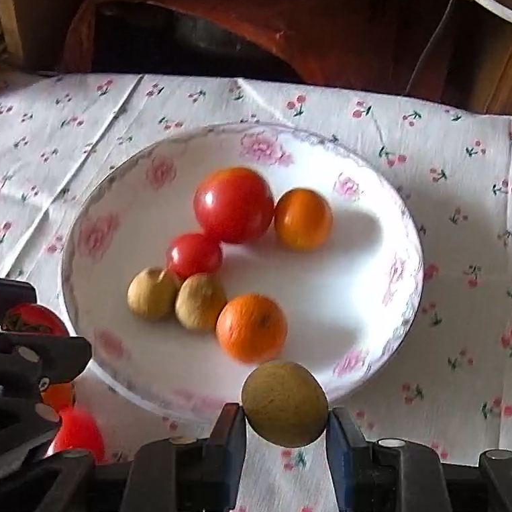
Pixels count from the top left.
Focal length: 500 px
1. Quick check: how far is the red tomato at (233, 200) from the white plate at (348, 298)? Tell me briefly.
Straight line: 3.1 inches.
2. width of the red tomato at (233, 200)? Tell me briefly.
roughly 1.7 inches
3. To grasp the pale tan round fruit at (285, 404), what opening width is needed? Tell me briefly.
I'd put it at 0.9 inches.
